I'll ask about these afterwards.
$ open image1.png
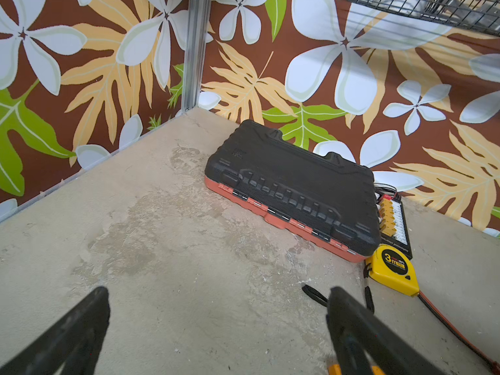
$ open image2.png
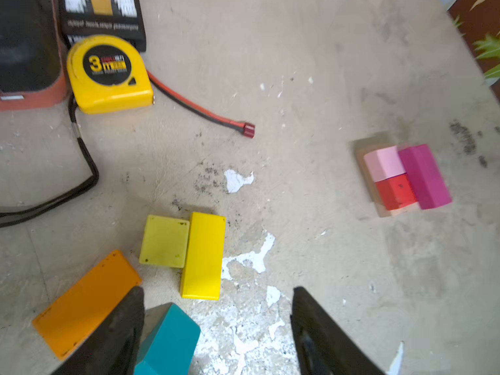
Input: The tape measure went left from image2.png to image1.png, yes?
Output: no
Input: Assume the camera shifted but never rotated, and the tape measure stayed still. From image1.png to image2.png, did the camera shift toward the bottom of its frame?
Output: yes
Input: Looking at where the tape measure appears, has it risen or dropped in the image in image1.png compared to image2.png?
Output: dropped
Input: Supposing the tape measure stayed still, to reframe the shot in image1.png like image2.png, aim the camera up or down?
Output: down
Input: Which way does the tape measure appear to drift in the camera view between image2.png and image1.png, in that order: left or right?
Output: right
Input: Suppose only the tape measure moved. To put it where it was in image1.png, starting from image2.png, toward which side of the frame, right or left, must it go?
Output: right
